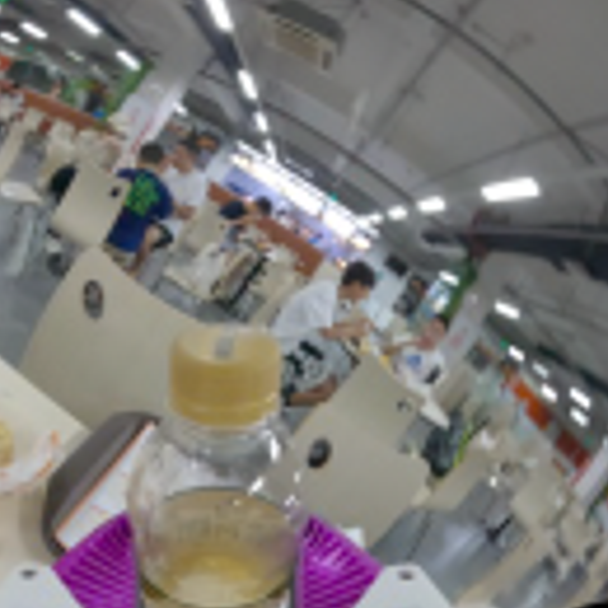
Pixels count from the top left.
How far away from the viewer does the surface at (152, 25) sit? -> approx. 4.96 m
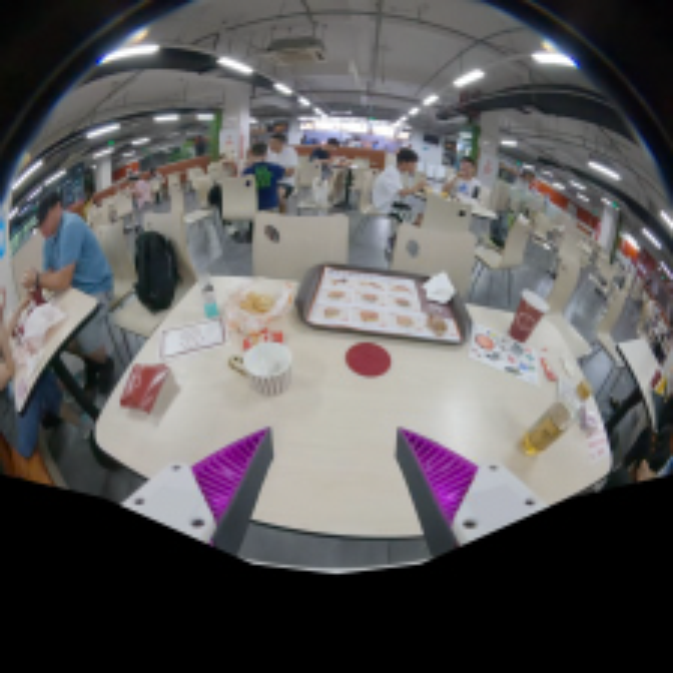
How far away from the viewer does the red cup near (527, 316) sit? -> approx. 0.55 m
